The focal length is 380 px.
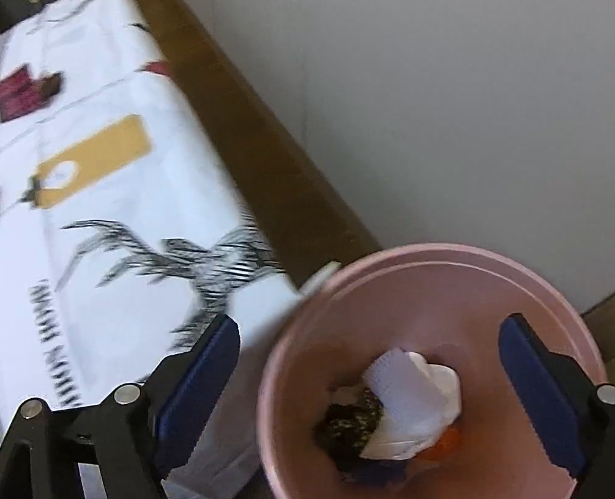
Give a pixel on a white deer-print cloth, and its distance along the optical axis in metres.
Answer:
(125, 216), 0.242 metres

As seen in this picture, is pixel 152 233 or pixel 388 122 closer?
pixel 152 233

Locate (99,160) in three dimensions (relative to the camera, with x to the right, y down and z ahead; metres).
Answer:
(-0.172, -0.066, 0.267)

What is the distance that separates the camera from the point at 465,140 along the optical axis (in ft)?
0.93

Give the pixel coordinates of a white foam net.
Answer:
[401, 392]

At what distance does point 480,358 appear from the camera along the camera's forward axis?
34.5 centimetres

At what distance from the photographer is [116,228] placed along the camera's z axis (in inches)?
9.33

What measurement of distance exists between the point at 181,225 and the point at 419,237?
284 millimetres

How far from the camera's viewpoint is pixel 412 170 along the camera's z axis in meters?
0.38

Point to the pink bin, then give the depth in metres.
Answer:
(492, 307), 0.291 metres

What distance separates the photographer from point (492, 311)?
0.29m

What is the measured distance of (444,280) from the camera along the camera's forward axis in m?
0.29

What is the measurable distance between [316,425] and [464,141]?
34.1cm

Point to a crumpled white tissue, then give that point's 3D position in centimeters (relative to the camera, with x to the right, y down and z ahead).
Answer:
[447, 381], at (15.2, 15.2, 38.5)

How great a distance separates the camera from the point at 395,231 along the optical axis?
471 mm

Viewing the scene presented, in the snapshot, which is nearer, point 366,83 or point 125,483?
point 125,483

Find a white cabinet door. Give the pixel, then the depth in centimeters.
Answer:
[492, 31], 20.3 centimeters

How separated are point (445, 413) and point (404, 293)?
0.18 meters

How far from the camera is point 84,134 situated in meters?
0.28

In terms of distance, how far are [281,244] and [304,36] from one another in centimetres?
31.7

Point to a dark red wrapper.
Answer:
[21, 92]

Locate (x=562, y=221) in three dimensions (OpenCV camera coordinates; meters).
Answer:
(0.186, -0.018, 0.230)
